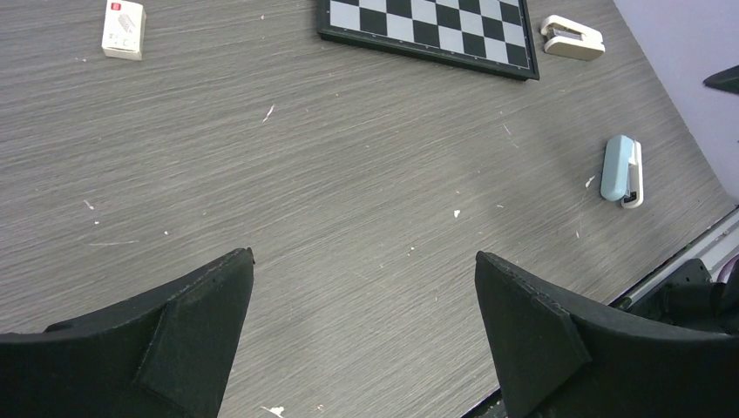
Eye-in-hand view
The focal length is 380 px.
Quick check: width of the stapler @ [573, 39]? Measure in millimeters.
51 millimeters
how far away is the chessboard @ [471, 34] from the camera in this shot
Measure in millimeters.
504 millimeters
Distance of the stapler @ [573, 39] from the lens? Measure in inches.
22.2 inches
